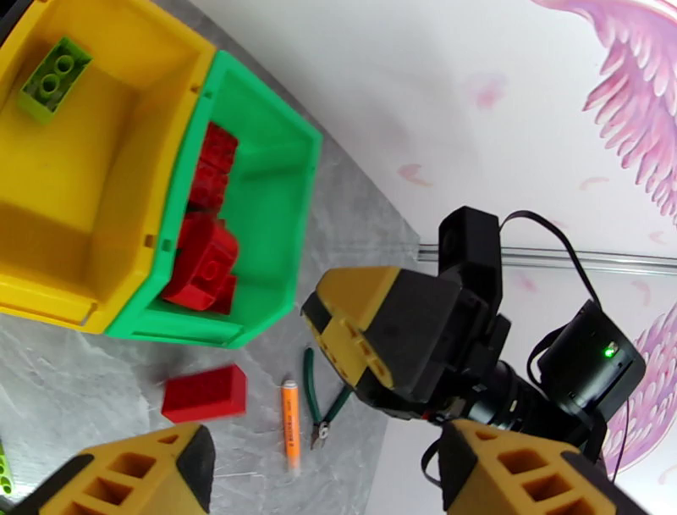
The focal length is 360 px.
- is the yellow bin seen at column 85, row 175 on the gripper's right side
= no
- Relative to my fingertips, how far to the side is the green brick seen at column 62, row 69 (meters)?
= left by 0.164
- Under 0.36 m from my fingertips to the green bin seen at column 269, row 191?
= yes
- how far do the fingers have to go forward to get to the yellow bin seen at column 85, row 175
Give it in meters.
= 0.133
- how far forward along the gripper's axis is the green brick seen at column 62, row 69 relative to the finger tips
Give it in meters.
= 0.121
- Self-check: in my camera frame, up or down to aim at the green brick seen at column 62, row 69?
= up
